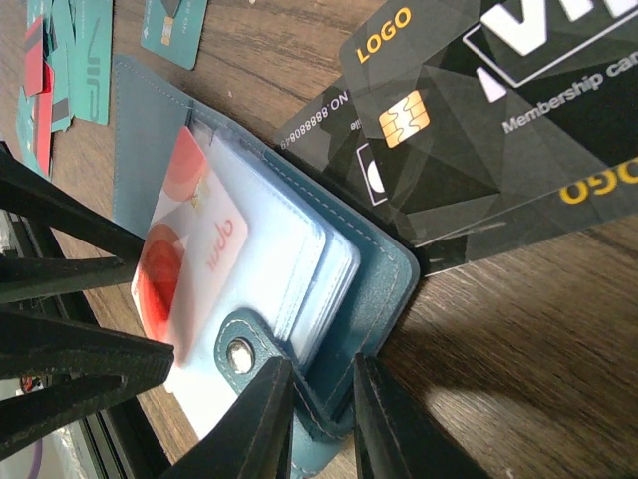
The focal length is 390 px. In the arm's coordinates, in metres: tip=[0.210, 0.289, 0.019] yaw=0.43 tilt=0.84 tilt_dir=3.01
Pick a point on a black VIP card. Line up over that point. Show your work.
Black VIP card: at (490, 105)
Where the gripper would land: (323, 380)
Error right in the image ≈ 0.036 m
Error up in the image ≈ 0.060 m
Image right, in the arm's axes = (cos(yaw), sin(yaw)) = (cos(0.43), sin(0.43)) = (0.909, 0.417)
Image up, in the arm's axes = (-sin(yaw), cos(yaw)) = (-0.417, 0.909)
Move = error right × image right + error up × image up = 0.036 × (0.909, 0.417) + 0.060 × (-0.417, 0.909) = (0.008, 0.070) m
New position = tip + move = (0.210, 0.289) + (0.008, 0.070) = (0.218, 0.359) m
Length of the move = √(0.008² + 0.070²) = 0.070 m
Already lined up (within 0.02 m)? 0.070 ≥ 0.02, so no
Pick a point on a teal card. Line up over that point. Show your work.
Teal card: at (169, 37)
Where the gripper would land: (323, 380)
Error right in the image ≈ -0.093 m
Error up in the image ≈ 0.116 m
Image right, in the arm's axes = (cos(yaw), sin(yaw)) = (cos(0.43), sin(0.43)) = (0.909, 0.417)
Image up, in the arm's axes = (-sin(yaw), cos(yaw)) = (-0.417, 0.909)
Move = error right × image right + error up × image up = -0.093 × (0.909, 0.417) + 0.116 × (-0.417, 0.909) = (-0.133, 0.067) m
New position = tip + move = (0.210, 0.289) + (-0.133, 0.067) = (0.077, 0.356) m
Length of the move = √((-0.133)² + 0.067²) = 0.149 m
Already lined up (within 0.02 m)? 0.149 ≥ 0.02, so no
